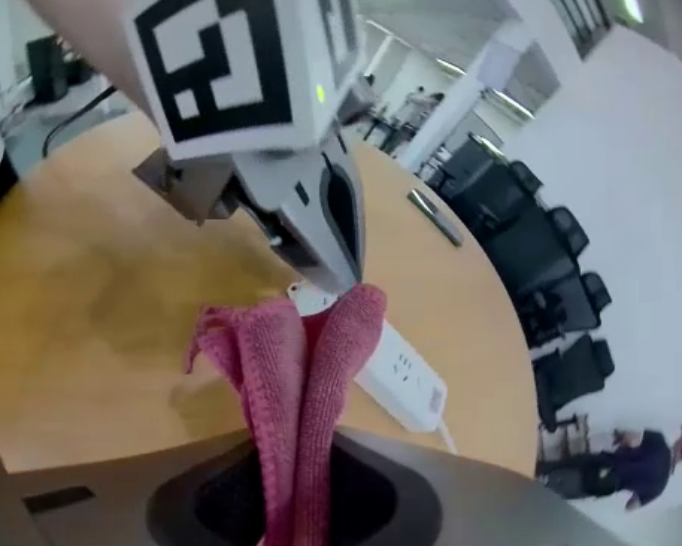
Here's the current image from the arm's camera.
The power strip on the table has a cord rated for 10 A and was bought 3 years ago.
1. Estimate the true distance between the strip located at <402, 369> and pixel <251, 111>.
Between the strip located at <402, 369> and pixel <251, 111>, the distance is 20.8 cm.
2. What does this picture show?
A robot gripper marked with a black-and-white square pattern is over a round wooden table, with a pink cloth, a white power strip and an office space around it.
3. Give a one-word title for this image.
Robotics
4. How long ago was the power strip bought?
3 years ago
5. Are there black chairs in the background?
Yes, there are several black chairs in the background.
